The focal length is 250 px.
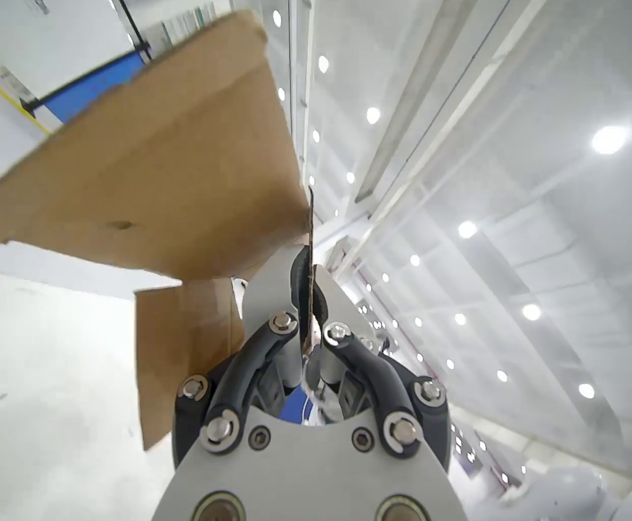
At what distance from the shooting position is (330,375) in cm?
8.8

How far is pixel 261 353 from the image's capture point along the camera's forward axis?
3.03 inches

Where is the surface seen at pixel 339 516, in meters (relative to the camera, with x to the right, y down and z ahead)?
(0.005, 0.052, 0.045)

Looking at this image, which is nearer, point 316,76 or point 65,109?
point 65,109

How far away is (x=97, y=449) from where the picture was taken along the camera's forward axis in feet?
0.774

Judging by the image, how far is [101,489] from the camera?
20.9 cm

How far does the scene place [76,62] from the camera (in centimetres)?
176.1

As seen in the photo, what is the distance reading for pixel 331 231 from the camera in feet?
22.243

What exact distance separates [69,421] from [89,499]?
8.1 centimetres

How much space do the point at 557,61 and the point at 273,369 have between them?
3.722 metres

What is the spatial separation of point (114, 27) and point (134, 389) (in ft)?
9.333

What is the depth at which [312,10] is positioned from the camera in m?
3.465

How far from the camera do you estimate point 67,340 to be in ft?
0.943

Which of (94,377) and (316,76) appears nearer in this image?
(94,377)

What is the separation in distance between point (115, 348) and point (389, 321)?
739.8cm

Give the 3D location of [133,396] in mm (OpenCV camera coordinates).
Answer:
(-274, 203, 337)

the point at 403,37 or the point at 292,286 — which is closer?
the point at 292,286
